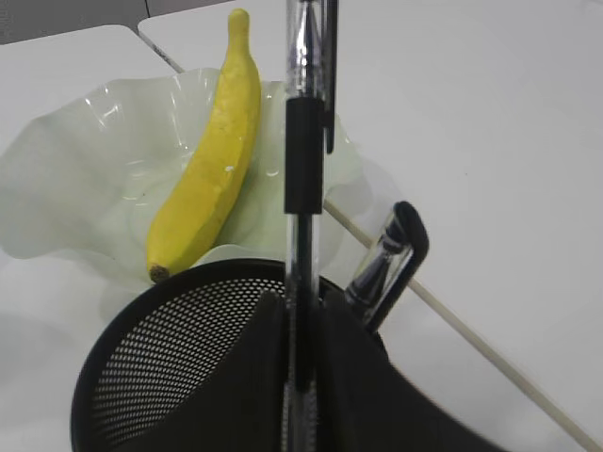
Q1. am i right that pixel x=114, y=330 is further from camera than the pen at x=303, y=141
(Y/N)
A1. Y

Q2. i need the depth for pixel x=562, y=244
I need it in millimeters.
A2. 308mm

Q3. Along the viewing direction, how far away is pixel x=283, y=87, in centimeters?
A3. 37.4cm

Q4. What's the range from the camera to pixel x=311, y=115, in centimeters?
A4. 10.1cm

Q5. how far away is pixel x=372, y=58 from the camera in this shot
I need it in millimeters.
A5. 552mm

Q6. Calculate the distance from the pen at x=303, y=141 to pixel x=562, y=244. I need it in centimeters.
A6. 27.1cm

